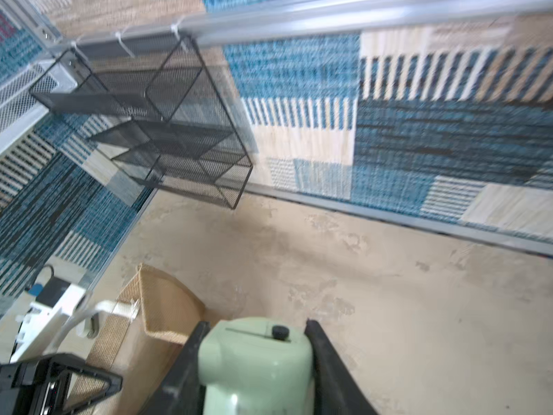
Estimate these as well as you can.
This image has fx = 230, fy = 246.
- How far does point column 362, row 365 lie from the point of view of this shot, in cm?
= 40.8
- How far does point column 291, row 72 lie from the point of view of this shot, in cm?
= 36.7
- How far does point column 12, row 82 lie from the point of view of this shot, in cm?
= 42.4
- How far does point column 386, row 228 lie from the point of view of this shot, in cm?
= 51.6
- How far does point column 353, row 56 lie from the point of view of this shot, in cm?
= 32.2
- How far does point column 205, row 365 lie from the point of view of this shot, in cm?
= 6.8
